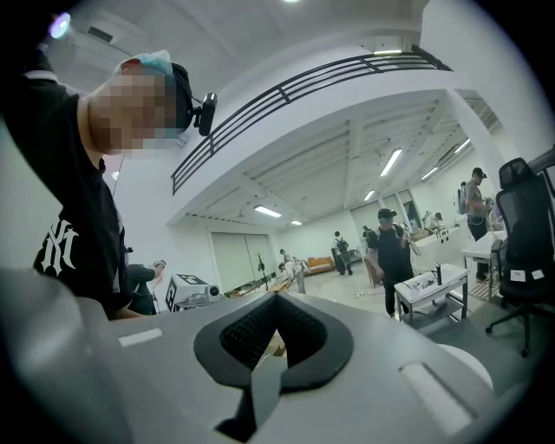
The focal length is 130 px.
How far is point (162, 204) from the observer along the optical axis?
2.387 metres

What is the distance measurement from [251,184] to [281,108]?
1.347m

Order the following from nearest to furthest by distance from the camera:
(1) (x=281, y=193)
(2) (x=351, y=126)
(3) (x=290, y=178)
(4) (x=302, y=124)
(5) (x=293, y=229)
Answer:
(4) (x=302, y=124), (2) (x=351, y=126), (3) (x=290, y=178), (1) (x=281, y=193), (5) (x=293, y=229)

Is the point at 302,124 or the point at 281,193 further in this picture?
the point at 281,193

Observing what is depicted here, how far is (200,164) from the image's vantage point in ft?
7.059

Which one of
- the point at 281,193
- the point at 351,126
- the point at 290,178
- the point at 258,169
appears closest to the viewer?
the point at 351,126

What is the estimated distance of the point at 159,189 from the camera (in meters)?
2.385

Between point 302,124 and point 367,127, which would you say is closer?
point 302,124

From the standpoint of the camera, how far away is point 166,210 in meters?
2.458

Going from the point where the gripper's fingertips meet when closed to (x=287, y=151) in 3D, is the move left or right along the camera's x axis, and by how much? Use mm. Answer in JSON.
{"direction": "right", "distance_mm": 170}

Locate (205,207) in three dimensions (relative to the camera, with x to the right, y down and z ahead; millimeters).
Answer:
(-1717, -407, 2879)

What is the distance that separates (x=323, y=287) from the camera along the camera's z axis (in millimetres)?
4024

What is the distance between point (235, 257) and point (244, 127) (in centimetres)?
365.6

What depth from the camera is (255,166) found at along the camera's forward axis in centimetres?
205.7

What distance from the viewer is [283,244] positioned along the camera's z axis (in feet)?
19.045

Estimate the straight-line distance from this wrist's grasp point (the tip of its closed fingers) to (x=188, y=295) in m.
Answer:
0.175

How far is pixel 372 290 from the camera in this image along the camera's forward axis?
101.73 inches

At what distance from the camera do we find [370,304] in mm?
2082

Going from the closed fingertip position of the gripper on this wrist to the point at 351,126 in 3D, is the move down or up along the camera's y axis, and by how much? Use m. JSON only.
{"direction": "up", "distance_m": 1.490}

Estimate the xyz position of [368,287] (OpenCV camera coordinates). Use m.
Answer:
(2.426, 1.659, 2.852)

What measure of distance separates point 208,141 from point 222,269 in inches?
128.00

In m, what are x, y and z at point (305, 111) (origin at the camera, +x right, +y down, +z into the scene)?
(0.329, -1.308, 1.215)

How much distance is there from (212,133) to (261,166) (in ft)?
4.203

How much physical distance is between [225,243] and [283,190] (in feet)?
8.025

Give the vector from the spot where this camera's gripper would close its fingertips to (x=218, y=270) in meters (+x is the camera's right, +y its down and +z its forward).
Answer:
(-1.631, 1.226, 3.298)

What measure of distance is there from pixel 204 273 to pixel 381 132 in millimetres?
4784

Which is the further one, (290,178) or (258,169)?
(290,178)
